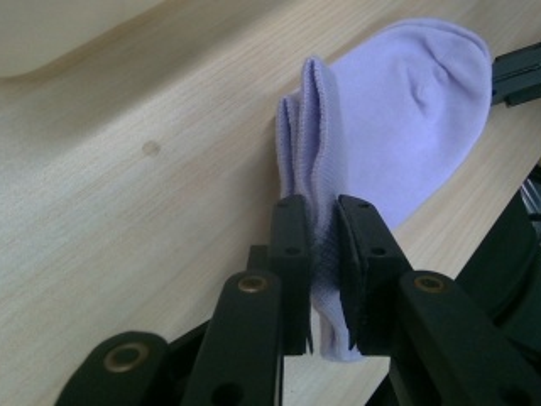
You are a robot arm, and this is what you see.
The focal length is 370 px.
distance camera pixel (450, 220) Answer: 205 mm
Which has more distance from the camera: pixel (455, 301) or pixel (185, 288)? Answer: pixel (185, 288)
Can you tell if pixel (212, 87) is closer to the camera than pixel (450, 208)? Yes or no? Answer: yes
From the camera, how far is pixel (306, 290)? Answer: 78 mm
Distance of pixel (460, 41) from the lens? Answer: 187 mm
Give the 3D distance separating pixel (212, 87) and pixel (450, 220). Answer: 149 mm
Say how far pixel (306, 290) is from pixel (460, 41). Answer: 176 mm
